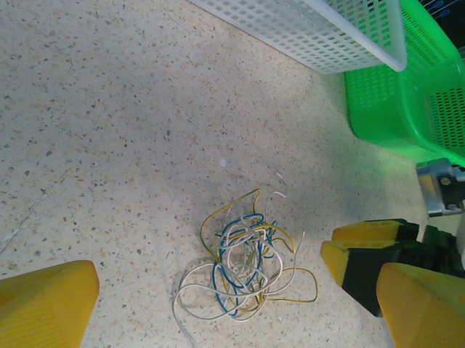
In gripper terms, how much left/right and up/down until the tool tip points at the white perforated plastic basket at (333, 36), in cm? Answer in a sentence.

Slide 10.3cm right and 6.7cm up.

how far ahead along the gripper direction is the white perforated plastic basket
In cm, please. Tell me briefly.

About 27.5cm.

